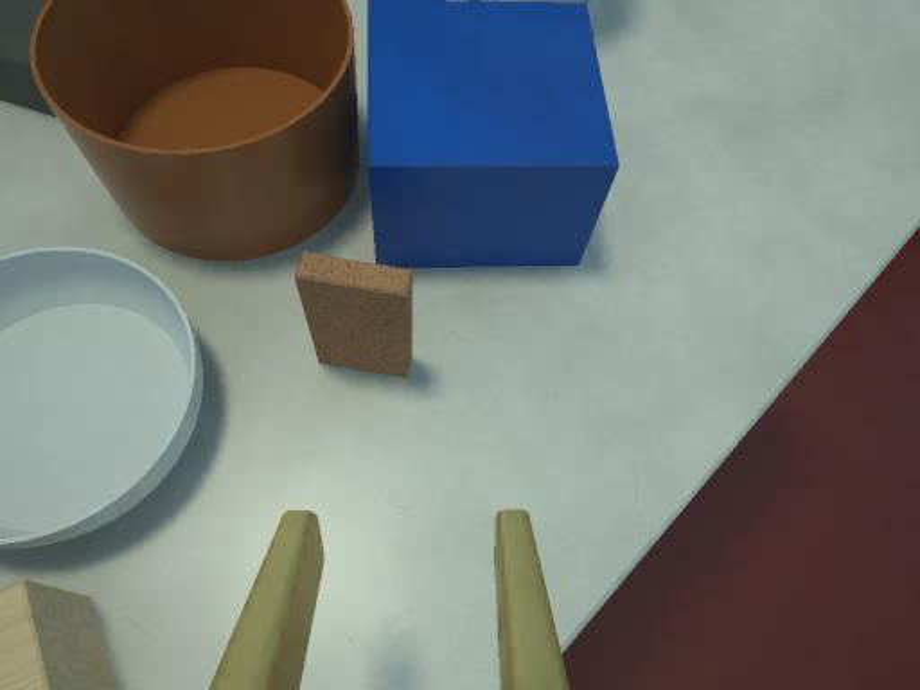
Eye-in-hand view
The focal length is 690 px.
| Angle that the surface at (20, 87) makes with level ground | 90° |
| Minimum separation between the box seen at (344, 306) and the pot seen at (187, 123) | 4.5 cm |
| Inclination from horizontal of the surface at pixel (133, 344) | 0° |
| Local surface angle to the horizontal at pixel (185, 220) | 88° |
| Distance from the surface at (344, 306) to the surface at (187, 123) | 15.1 cm |
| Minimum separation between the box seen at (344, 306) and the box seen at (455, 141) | 3.7 cm |
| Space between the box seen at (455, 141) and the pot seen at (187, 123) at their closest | 0.5 cm |
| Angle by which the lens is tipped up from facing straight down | 26° |
